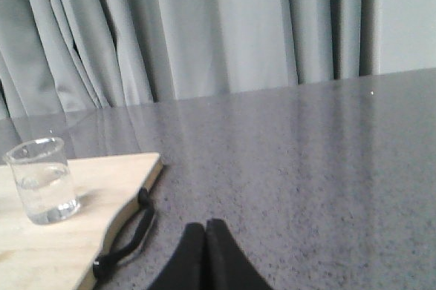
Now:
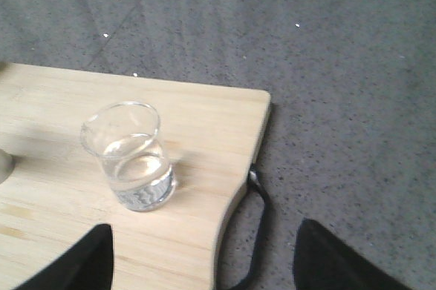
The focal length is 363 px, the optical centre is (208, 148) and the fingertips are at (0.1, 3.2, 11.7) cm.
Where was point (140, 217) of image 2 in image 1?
[47, 227]
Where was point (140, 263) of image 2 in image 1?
[43, 249]
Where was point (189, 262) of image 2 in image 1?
[83, 240]
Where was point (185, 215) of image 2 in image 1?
[83, 219]
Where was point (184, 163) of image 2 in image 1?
[89, 195]
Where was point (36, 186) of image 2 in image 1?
out of view
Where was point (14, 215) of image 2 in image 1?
out of view
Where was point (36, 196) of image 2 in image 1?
out of view
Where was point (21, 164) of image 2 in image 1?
out of view
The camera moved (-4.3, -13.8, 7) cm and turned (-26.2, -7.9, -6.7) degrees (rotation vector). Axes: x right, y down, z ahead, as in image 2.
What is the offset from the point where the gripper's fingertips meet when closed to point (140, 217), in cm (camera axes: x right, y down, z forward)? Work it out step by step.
Same point in image 1: (47, 227)
Lens distortion: small
With the camera's turn undone = (47, 227) rotated by (26.2, 7.9, 6.7) degrees = (104, 42)
Disparity in y = 42 - 217 = -175 px
Pixels from centre = 42 - 148 = -106 px
Depth = (focal length * move down - pixels from centre * move ahead) / disparity = (363 * (-13.8) - (-106) * 7) / (-175) = (-5009.4 - (-742)) / (-175) = -4267.4 / (-175) = 24.4 cm
Right of the camera = (x - centre x) * depth / focal length = (140 - 208) * 24.4 / 363 = -4.6 cm
Down from the camera = (y - centre y) * depth / focal length = (217 - 148) * 24.4 / 363 = 4.6 cm
Offset = (right, down, depth) - fingertips = (-4.6, 4.6, 24.4) - (0.1, 3.2, 11.7) = (-4.7, 1.4, 12.7) cm
Is that point where the fingertips would close? no
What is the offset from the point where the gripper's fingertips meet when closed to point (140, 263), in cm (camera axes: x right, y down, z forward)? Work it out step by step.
Same point in image 1: (43, 249)
Lens distortion: small
With the camera's turn undone = (43, 249) rotated by (26.2, 7.9, 6.7) degrees = (101, 63)
Disparity in y = 63 - 263 = -200 px
Pixels from centre = 63 - 148 = -85 px
Depth = (focal length * move down - pixels from centre * move ahead) / disparity = (363 * (-13.8) - (-85) * 7) / (-200) = (-5009.4 - (-595)) / (-200) = -4414.4 / (-200) = 22.1 cm
Right of the camera = (x - centre x) * depth / focal length = (140 - 208) * 22.1 / 363 = -4.1 cm
Down from the camera = (y - centre y) * depth / focal length = (263 - 148) * 22.1 / 363 = 7.0 cm
Offset = (right, down, depth) - fingertips = (-4.1, 7.0, 22.1) - (0.1, 3.2, 11.7) = (-4.2, 3.8, 10.4) cm
Is that point where the fingertips would close? no
